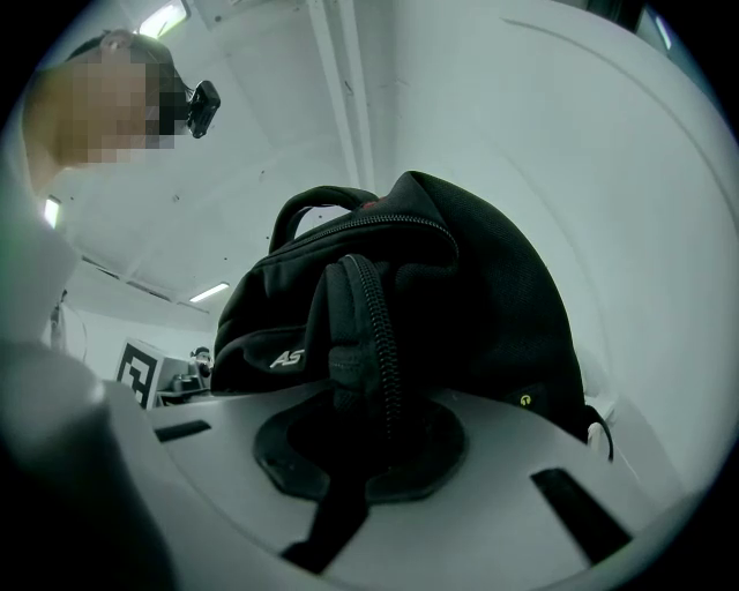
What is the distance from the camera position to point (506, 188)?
546 mm

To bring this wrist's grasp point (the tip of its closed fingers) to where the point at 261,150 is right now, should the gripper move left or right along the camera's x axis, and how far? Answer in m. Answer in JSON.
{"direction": "left", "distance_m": 1.205}

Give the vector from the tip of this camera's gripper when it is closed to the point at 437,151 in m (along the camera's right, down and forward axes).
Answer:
(0.431, -0.938, 0.779)

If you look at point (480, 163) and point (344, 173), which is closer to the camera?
point (480, 163)

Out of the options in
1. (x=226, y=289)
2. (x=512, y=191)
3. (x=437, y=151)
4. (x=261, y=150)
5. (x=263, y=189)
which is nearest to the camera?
(x=512, y=191)

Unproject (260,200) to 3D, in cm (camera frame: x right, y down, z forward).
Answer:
(-154.4, -129.2, 205.7)

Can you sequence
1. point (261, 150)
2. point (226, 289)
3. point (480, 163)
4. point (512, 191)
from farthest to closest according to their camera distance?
1. point (226, 289)
2. point (261, 150)
3. point (480, 163)
4. point (512, 191)

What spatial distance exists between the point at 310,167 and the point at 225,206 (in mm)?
1297

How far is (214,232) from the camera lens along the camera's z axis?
7.017ft

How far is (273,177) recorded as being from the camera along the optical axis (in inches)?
71.46

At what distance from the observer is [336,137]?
62.99 inches

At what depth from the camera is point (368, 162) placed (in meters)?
1.505

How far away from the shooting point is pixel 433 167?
1009 mm

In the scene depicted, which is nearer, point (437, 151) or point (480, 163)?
point (480, 163)

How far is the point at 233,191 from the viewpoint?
5.697 ft

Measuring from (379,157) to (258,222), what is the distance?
207.1 centimetres

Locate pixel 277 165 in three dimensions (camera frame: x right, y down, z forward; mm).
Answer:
(-1113, -1525, 1689)

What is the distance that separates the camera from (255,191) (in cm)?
188.9

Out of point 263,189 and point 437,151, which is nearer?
point 437,151

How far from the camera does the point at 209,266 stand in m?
2.655

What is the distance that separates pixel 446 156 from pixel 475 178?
0.279 metres

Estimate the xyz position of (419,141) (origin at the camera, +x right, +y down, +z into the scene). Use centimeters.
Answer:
(36.2, -109.3, 100.8)

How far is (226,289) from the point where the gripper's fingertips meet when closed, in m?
4.239

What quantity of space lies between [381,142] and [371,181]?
554 millimetres

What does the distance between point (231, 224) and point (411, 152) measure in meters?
2.685

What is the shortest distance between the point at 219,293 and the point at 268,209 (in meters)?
2.303
